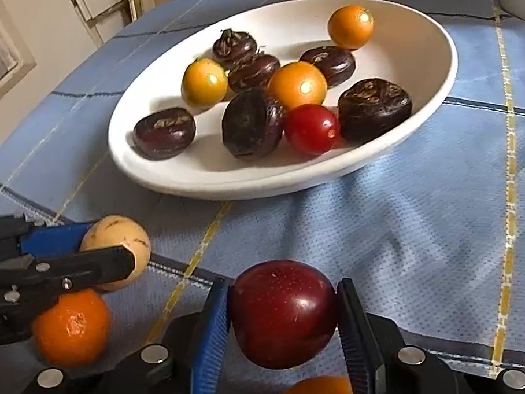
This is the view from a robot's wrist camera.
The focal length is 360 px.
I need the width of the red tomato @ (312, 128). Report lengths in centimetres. 2.9 centimetres
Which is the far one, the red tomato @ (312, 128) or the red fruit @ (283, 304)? The red tomato
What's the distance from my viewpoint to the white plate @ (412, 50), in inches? 9.4 inches
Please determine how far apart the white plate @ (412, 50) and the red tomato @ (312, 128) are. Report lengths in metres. 0.124 metres
